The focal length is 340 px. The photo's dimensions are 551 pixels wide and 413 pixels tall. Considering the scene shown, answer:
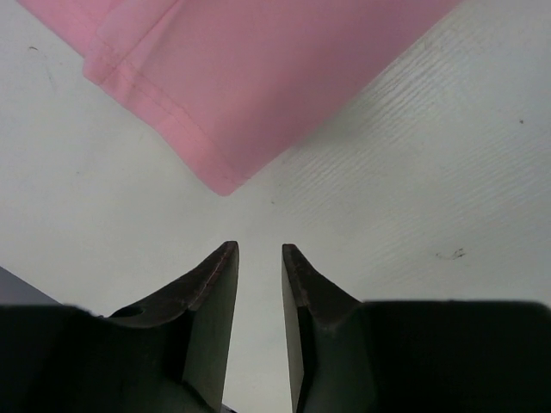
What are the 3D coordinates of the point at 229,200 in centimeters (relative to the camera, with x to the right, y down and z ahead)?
(-2.7, -0.7, 21.2)

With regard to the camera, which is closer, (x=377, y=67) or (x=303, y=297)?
(x=303, y=297)

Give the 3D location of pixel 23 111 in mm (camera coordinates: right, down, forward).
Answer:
(-147, -60, 197)

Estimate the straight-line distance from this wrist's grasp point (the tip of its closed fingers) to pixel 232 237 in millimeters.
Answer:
81

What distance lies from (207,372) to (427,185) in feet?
0.497

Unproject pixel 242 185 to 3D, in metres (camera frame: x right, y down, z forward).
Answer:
(-0.018, -0.016, 0.204)

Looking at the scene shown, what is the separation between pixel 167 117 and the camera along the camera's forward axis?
186 millimetres

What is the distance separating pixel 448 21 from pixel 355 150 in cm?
6.9

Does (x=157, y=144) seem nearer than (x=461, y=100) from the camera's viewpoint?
No

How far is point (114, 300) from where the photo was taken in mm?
286

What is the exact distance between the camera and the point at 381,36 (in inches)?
5.84

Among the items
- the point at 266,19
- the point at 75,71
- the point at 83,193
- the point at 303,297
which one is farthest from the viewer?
the point at 83,193

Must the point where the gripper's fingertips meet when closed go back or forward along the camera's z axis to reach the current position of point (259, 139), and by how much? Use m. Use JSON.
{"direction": "forward", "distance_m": 0.036}

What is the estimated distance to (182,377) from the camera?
0.067 metres

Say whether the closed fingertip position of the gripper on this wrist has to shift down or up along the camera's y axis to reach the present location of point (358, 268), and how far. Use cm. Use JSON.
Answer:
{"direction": "down", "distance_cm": 2.1}

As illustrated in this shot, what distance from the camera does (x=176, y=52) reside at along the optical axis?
0.544 feet

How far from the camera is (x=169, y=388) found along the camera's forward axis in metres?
0.063

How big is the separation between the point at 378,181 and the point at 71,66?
17.8cm

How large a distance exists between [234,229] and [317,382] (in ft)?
0.538

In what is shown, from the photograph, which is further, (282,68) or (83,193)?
(83,193)

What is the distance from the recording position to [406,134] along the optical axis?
17.2 cm

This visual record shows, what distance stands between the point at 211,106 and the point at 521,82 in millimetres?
148

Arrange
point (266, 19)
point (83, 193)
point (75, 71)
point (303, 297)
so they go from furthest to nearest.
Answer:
point (83, 193) > point (75, 71) > point (266, 19) > point (303, 297)

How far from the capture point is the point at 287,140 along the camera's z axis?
7.21 inches

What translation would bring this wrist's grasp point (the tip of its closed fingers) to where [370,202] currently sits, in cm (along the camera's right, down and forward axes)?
(6.3, -2.2, 4.7)

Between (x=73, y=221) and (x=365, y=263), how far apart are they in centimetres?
20.8

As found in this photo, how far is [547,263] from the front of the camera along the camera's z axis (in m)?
0.202
